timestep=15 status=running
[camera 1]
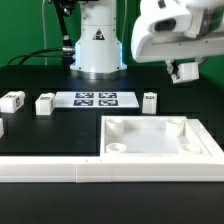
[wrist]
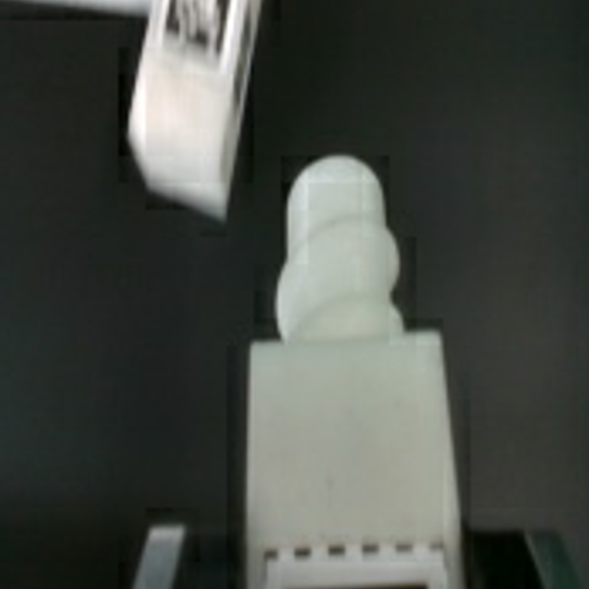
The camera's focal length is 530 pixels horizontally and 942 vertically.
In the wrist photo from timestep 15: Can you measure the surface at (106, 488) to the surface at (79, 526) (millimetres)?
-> 11 millimeters.
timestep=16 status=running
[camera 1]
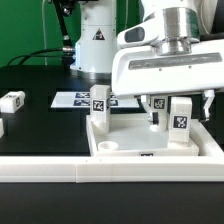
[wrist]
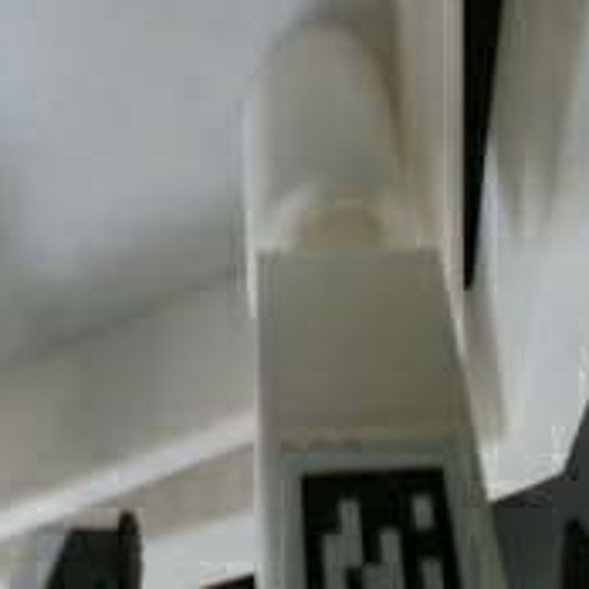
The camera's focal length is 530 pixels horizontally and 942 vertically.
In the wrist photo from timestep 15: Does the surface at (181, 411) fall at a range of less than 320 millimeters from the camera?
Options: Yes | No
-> Yes
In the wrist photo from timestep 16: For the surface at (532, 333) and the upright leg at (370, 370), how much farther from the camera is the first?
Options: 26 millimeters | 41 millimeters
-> 41 millimeters
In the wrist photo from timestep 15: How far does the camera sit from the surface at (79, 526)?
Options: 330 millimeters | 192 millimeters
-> 192 millimeters
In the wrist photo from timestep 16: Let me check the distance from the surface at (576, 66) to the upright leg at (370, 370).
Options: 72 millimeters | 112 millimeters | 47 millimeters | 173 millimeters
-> 47 millimeters
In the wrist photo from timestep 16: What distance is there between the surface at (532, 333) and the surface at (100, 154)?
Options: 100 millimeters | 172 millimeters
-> 100 millimeters
